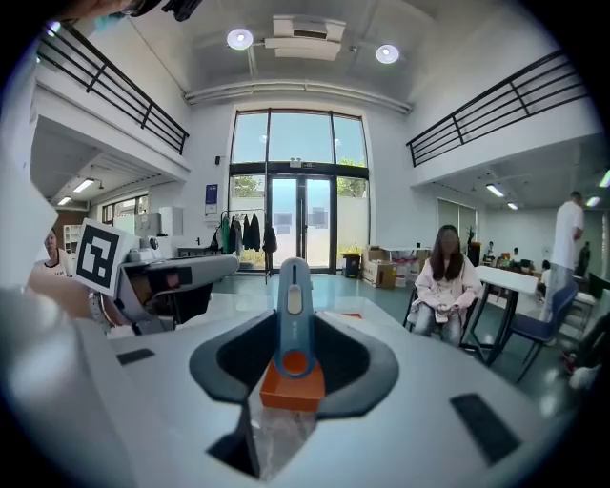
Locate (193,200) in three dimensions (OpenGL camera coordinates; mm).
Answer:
(-2378, 989, -2793)

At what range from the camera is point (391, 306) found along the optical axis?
6.115 ft

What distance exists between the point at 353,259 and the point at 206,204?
3492 millimetres

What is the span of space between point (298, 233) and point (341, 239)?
1035 millimetres

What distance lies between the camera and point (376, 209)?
3.042 m

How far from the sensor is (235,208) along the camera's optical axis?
10.362 ft

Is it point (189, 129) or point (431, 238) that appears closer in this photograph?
point (189, 129)

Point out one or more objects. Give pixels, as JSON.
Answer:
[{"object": "knife", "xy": [294, 306]}]

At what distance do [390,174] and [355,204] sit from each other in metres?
1.180

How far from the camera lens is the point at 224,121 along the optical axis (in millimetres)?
2650

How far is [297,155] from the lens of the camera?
3126mm

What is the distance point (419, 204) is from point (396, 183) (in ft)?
3.008

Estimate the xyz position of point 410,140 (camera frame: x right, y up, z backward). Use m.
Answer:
(3.083, 2.836, -2.843)

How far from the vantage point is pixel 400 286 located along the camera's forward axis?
8.273 feet

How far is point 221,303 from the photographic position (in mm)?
582

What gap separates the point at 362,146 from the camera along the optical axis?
10.404 feet
